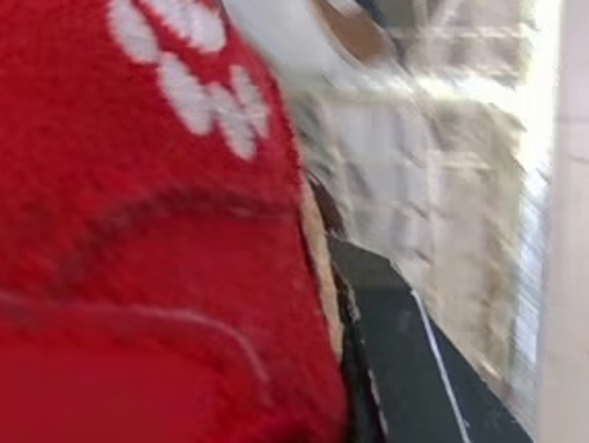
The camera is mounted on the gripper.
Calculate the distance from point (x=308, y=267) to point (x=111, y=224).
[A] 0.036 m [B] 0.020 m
B
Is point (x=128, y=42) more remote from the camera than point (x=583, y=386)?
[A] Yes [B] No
B
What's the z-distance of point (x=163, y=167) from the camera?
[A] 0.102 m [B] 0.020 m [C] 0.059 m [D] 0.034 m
C
